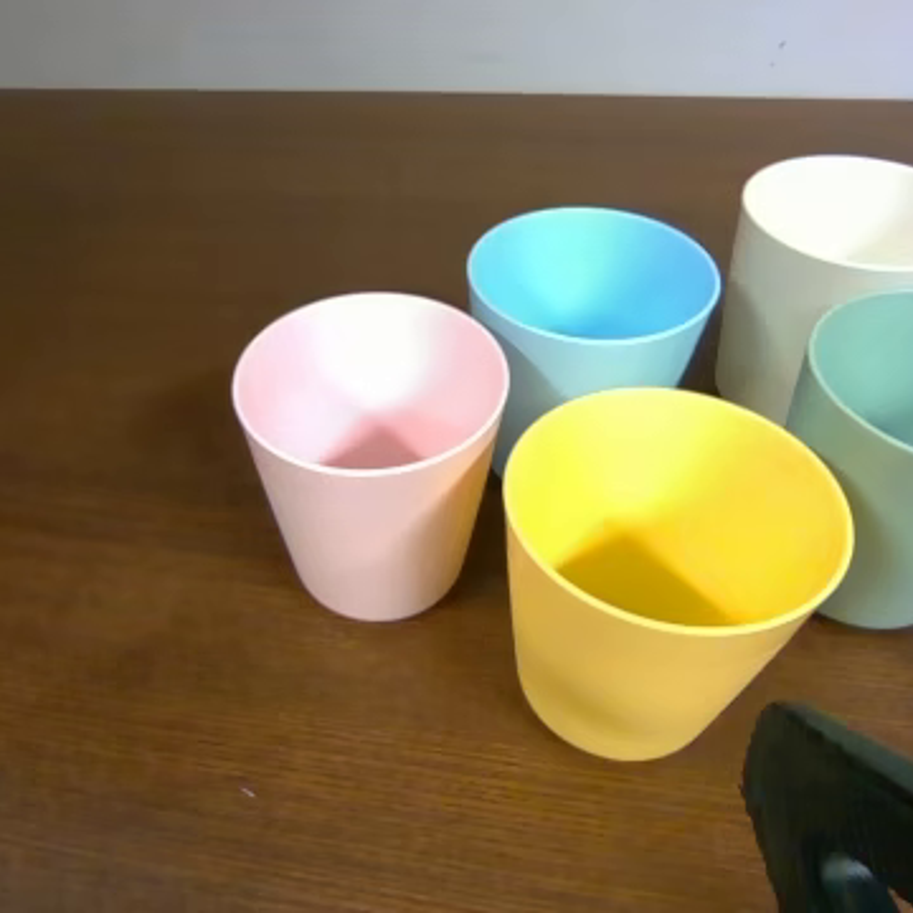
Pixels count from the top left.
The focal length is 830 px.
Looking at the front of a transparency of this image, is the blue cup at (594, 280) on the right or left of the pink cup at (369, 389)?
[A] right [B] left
A

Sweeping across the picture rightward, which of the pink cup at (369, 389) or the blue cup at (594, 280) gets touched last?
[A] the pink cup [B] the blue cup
B

